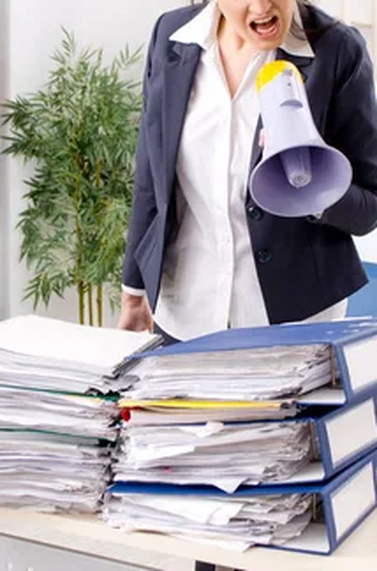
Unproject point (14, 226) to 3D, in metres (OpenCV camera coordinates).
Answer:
(-0.77, -0.26, 5.26)

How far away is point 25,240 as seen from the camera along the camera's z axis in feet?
17.1

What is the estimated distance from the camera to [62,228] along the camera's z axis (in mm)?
5293

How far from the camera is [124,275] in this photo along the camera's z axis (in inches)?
85.8

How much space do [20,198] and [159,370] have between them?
3.96 meters

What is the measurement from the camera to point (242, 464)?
4.49ft

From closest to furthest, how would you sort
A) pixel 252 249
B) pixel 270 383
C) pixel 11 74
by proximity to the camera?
pixel 270 383 → pixel 252 249 → pixel 11 74

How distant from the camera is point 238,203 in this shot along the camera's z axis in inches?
79.1

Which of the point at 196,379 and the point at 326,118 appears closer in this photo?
the point at 196,379

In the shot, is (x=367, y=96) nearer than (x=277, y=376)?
No

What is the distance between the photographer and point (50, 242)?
5.17 metres

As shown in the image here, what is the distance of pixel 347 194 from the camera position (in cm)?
189

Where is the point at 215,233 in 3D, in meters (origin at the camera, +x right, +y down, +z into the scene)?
(0.05, -0.09, 2.05)

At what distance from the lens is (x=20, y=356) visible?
1.50 m

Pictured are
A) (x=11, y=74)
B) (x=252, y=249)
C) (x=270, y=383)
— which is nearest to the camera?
(x=270, y=383)

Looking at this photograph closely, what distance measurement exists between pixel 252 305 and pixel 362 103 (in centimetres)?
39

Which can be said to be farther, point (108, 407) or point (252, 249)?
point (252, 249)

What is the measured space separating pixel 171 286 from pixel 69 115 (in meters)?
3.08

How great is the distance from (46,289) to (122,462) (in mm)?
3728

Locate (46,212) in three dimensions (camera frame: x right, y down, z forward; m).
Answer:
(-0.62, -0.32, 5.19)

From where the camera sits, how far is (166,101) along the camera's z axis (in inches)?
81.4

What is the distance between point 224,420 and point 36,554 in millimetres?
355

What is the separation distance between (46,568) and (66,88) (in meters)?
3.84
